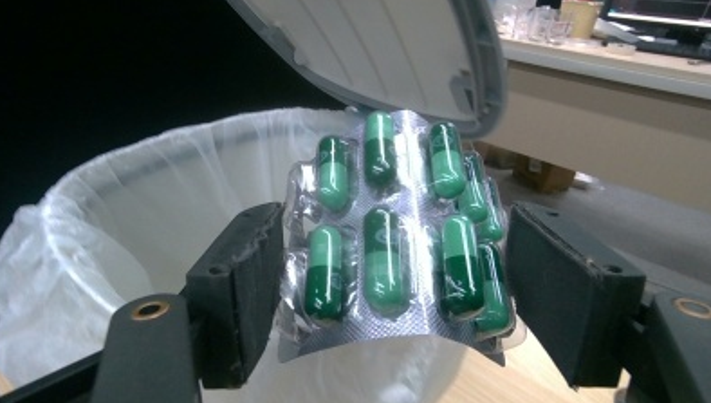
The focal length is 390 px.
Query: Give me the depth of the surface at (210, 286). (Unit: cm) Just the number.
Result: 6.7
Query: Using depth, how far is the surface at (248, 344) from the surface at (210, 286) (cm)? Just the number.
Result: 1.5
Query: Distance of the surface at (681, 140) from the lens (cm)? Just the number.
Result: 112.1
